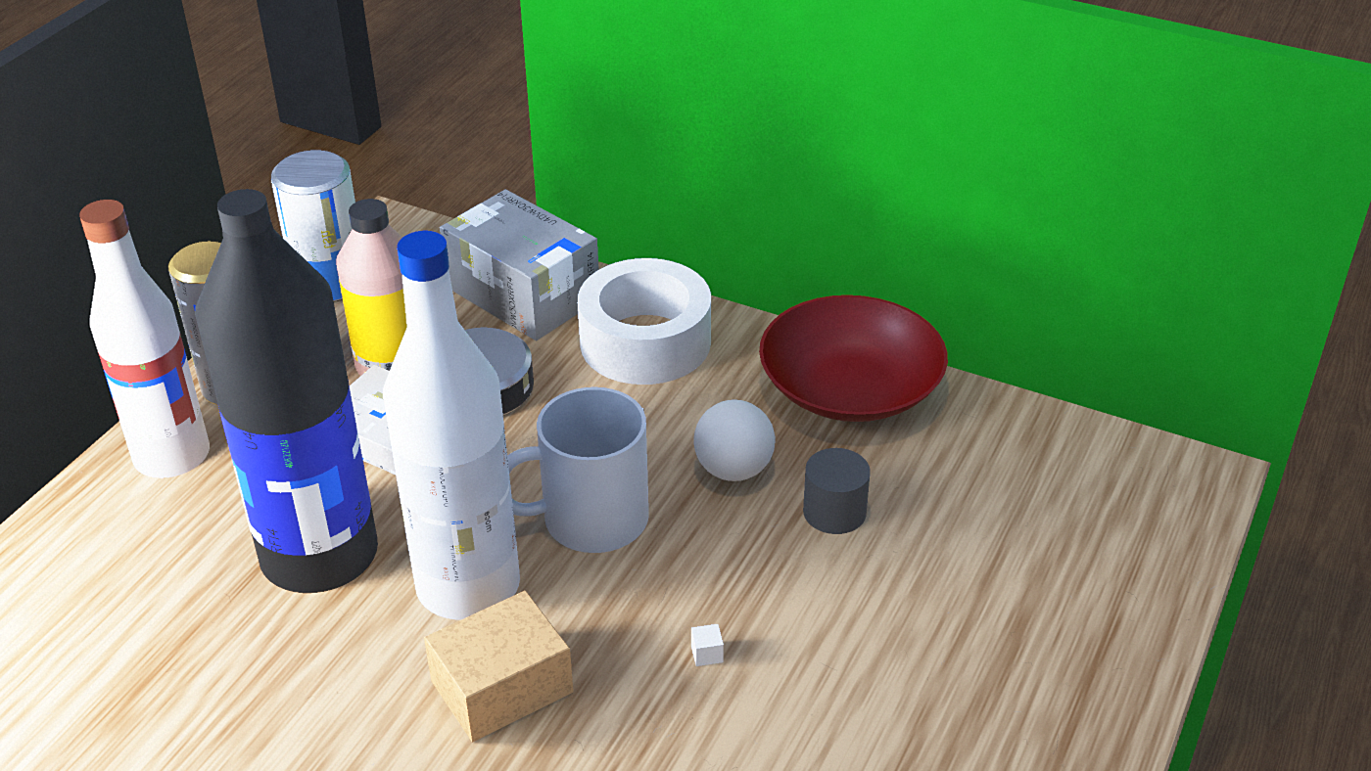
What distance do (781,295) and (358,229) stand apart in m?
0.644

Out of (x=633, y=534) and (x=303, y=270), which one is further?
(x=633, y=534)

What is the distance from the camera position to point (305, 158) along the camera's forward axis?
1399 millimetres

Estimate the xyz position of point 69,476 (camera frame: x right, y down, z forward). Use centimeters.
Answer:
(-48.3, 7.1, 127.8)

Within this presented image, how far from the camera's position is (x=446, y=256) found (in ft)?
3.269

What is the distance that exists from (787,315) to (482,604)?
381 mm

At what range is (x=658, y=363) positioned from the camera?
1.344 meters

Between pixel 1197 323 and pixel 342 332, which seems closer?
pixel 342 332

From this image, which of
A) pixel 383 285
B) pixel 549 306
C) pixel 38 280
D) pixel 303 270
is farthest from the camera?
pixel 38 280

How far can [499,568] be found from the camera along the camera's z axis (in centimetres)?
114.7

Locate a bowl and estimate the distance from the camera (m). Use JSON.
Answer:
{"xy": [853, 357], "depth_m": 1.375}

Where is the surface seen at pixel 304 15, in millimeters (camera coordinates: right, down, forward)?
(-693, -673, 2959)

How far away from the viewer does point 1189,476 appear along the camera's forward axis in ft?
4.161

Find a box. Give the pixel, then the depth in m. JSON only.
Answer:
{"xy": [498, 664], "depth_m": 1.070}

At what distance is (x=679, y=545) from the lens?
3.990 feet

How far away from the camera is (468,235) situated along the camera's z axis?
55.32 inches

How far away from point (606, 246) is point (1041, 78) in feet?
1.910

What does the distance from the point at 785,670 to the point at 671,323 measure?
0.339m

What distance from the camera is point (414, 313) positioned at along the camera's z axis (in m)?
1.013
